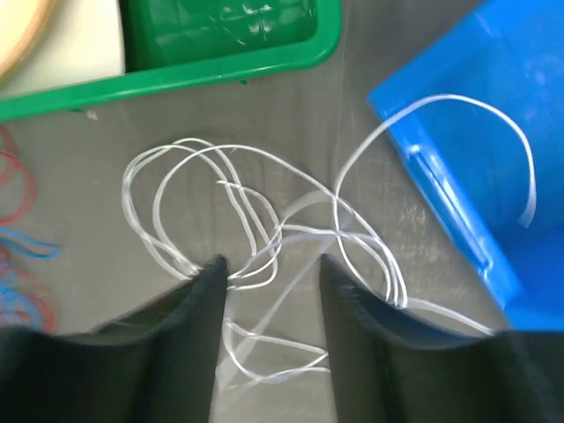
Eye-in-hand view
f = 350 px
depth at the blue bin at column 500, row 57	8.1 in
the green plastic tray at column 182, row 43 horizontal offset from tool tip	left: 2.5 in
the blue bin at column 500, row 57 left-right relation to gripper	right
